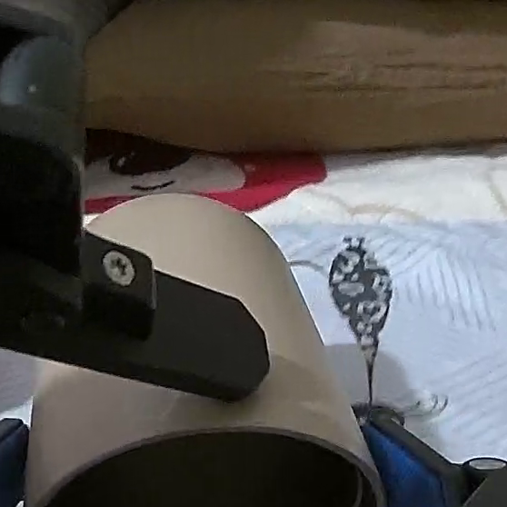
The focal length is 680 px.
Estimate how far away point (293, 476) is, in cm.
13.4
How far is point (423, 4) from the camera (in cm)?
37.6
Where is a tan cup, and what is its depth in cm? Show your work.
Location: (165, 502)
Edge pixels: (34, 406), (350, 406)
Size in the image = 350 - 34 = 316 px
Real size ~ 5.9 cm
Distance = focal length * real size / size in the image = 680 * 5.9 / 316 = 12.7 cm
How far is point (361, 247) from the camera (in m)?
0.289
